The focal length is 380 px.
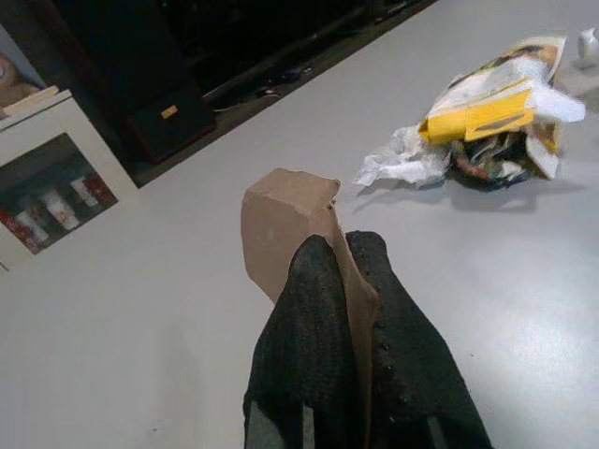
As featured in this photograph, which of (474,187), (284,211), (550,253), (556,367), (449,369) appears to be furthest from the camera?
(474,187)

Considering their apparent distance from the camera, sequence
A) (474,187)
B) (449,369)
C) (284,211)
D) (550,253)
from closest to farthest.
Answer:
1. (449,369)
2. (284,211)
3. (550,253)
4. (474,187)

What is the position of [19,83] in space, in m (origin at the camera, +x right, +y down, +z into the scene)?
(-0.810, -0.412, 1.095)

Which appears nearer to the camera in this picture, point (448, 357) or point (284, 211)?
point (448, 357)

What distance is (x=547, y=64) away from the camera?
309mm

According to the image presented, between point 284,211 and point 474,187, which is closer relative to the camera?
point 284,211

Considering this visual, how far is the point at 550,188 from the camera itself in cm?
25.9

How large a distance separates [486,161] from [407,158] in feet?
0.222

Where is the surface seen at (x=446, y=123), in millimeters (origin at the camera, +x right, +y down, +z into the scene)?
(112, -79, 291)

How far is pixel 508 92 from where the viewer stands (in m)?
0.275

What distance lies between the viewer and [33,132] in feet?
2.849

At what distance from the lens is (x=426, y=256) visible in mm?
251

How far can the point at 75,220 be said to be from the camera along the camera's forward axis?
978 mm

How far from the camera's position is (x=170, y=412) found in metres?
0.230

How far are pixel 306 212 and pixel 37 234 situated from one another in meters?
1.066

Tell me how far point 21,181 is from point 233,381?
3.096ft

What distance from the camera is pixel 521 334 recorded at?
18.4 cm

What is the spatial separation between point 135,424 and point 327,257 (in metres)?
0.215

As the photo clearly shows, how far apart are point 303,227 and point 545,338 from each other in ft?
0.460

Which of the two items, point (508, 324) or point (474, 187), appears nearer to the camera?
point (508, 324)

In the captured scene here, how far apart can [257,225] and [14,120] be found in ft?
3.179

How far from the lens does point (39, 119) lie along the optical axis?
2.847 ft

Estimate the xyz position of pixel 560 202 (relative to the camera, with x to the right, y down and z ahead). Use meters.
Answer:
(0.168, -0.015, 0.245)
